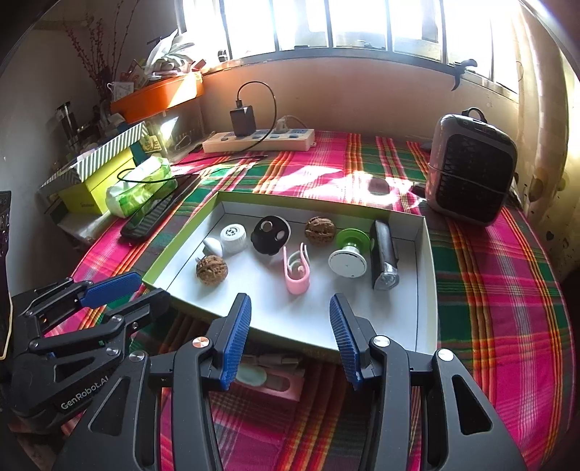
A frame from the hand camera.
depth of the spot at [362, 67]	37 cm
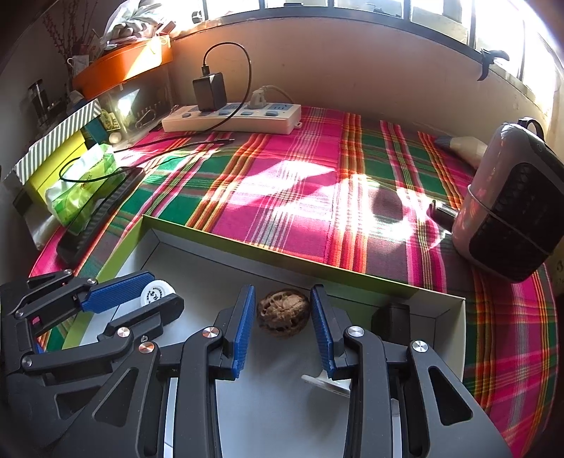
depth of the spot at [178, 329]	13 cm
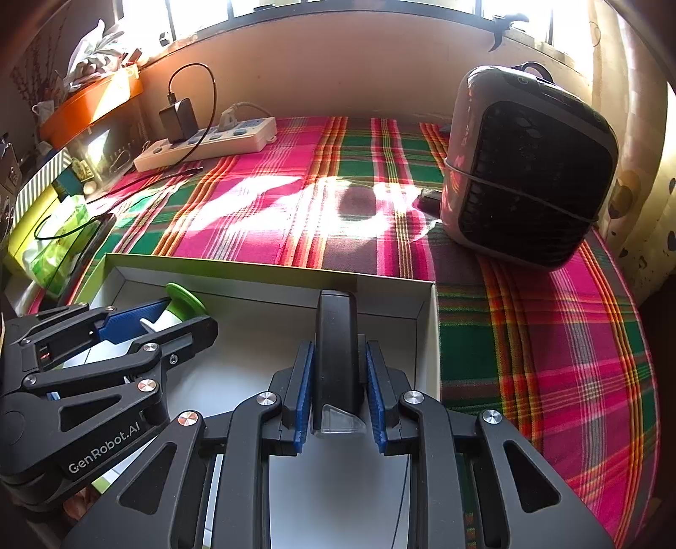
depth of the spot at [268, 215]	21 cm
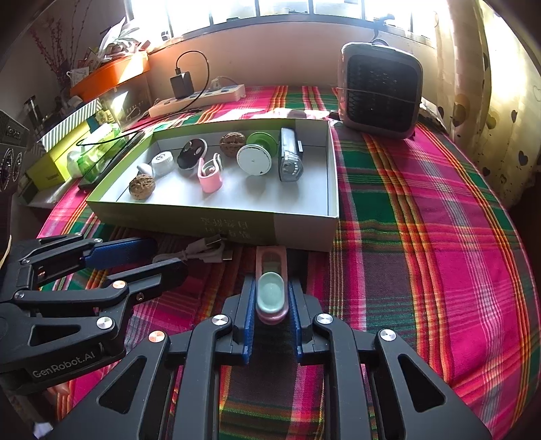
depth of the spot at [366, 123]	23 cm
